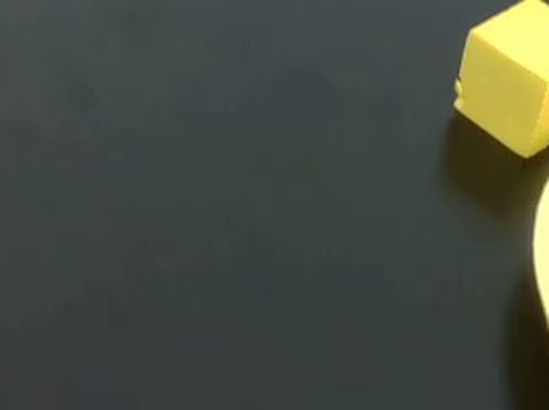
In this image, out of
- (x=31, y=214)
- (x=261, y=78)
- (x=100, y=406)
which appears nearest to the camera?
(x=100, y=406)

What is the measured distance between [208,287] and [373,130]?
94 mm

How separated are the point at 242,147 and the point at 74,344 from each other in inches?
3.89

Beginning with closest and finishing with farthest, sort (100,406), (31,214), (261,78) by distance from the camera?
(100,406) → (31,214) → (261,78)

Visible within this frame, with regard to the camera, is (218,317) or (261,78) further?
(261,78)

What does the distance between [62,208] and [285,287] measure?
76mm

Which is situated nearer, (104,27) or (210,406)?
(210,406)

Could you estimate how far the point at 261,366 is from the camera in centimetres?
35.0

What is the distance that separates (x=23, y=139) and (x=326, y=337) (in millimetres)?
126

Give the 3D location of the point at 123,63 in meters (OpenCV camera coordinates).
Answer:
(-0.055, -0.051, 0.446)

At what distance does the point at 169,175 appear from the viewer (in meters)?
0.41

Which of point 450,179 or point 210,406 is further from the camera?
point 450,179

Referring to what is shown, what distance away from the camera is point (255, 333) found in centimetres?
35.9

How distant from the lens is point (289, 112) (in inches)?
17.06

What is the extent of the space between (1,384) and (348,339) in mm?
97

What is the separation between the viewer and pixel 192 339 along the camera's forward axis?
0.36 m

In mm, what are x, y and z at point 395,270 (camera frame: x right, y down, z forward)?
(38, 21, 381)

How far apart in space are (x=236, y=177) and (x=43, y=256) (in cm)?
6.9

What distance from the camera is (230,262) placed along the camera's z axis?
37.9 centimetres

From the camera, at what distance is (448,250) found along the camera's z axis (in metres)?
0.39

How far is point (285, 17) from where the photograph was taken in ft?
1.56

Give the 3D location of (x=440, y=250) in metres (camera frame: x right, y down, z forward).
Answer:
(0.053, 0.015, 0.389)

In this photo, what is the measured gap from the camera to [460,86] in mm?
435
